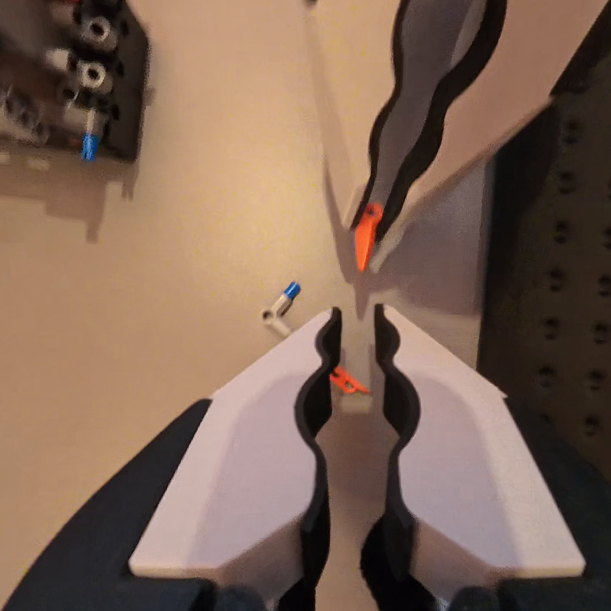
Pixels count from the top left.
**In terms of depth, which comes first from the camera: the spot at (193, 36) or the spot at (537, 535)?**
spot at (537, 535)

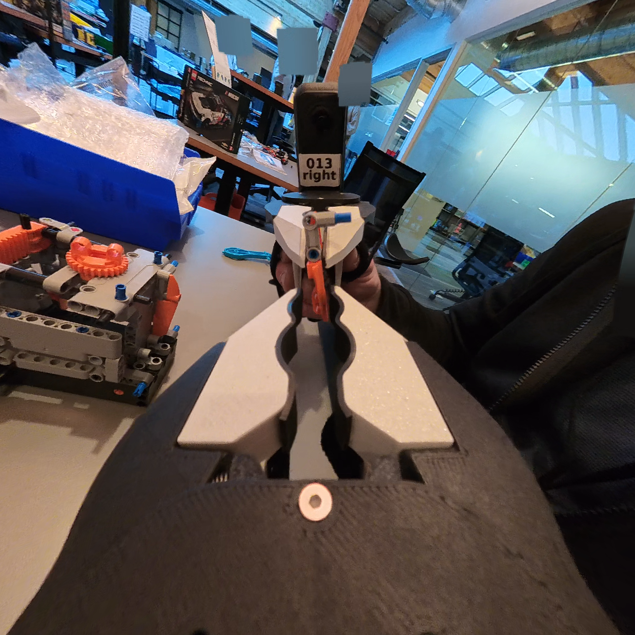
**In terms of depth, which comes first from the camera: the spot at (437, 569) or the spot at (62, 463)?**
spot at (437, 569)

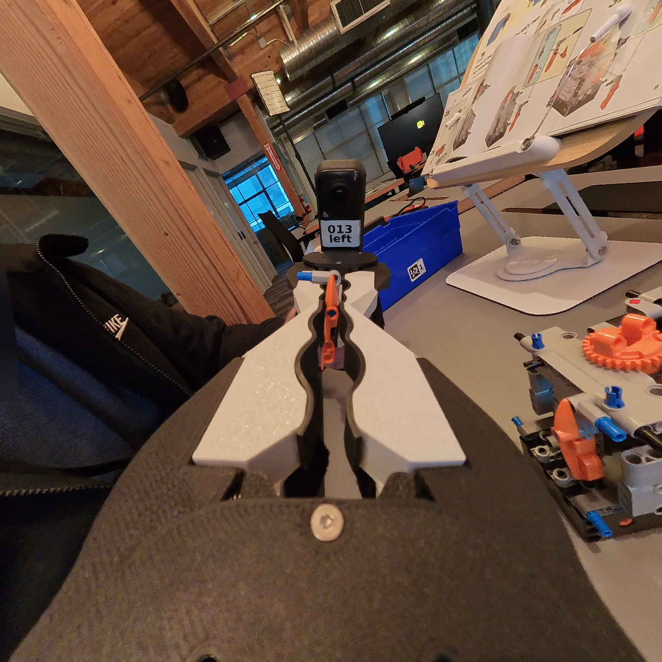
**In terms of depth, which comes first from the camera: the spot at (234, 258) or the spot at (63, 246)?**
spot at (63, 246)

